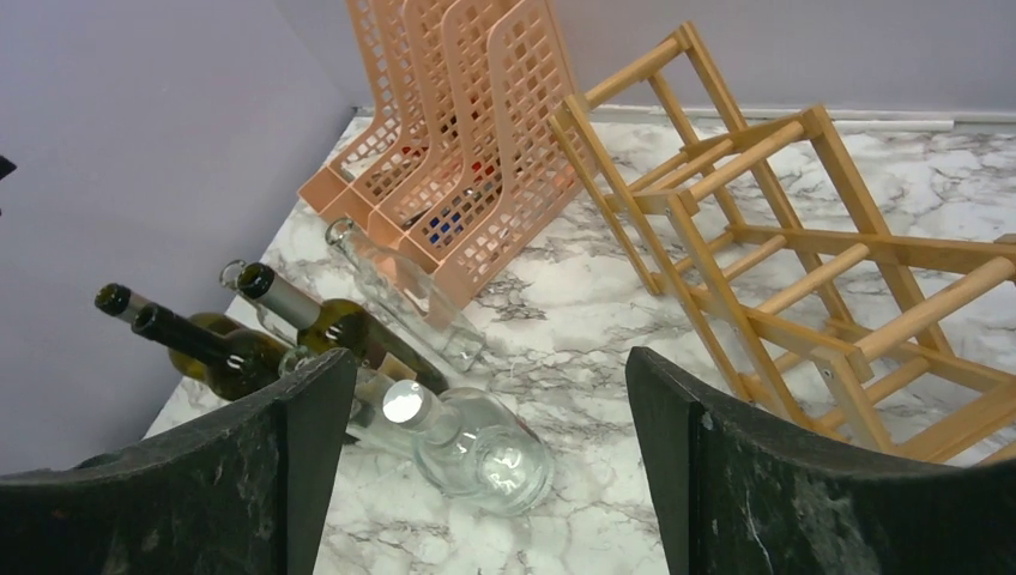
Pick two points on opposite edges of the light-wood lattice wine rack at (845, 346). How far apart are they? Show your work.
Actual size ≈ 20.6 cm
Edges: (717, 363), (855, 167)
Size in the image = √((855 - 717)² + (363 - 167)²) = 240 px
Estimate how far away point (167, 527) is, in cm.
6.9
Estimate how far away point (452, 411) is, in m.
0.41
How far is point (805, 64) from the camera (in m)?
0.62
